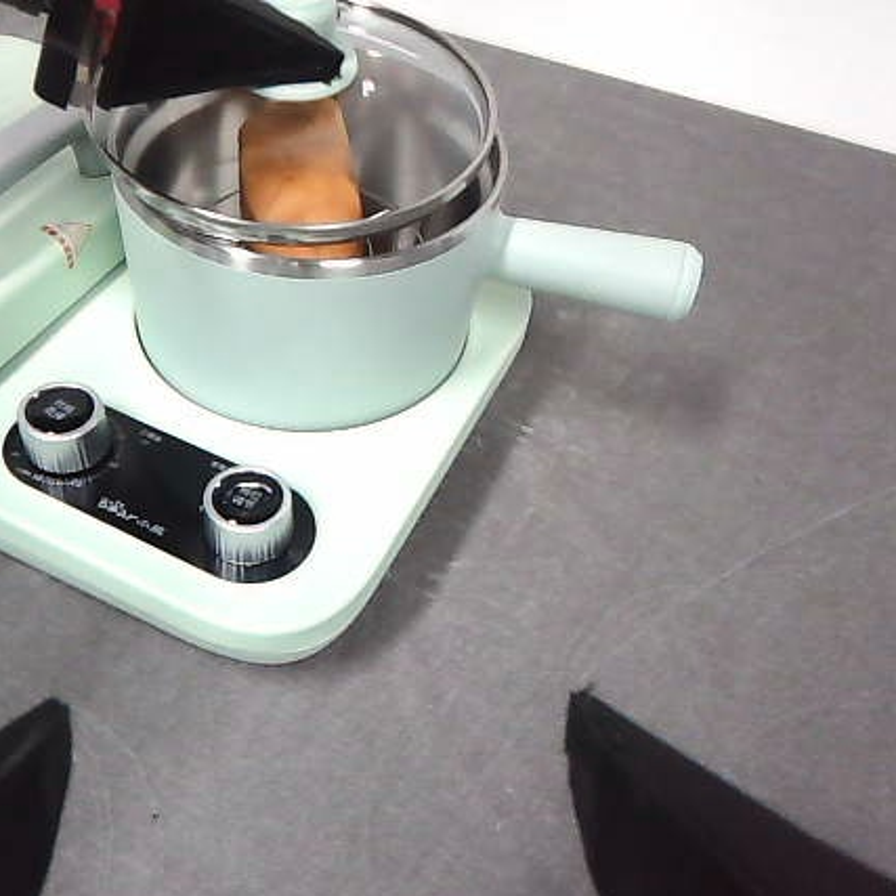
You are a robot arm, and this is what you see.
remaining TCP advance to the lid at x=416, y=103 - 13.2 in
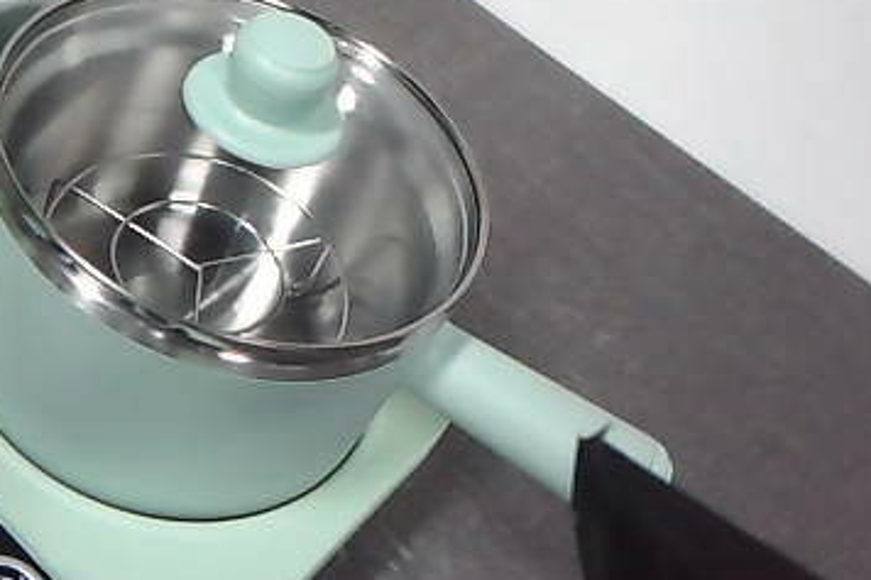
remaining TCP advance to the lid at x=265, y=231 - 10.4 in
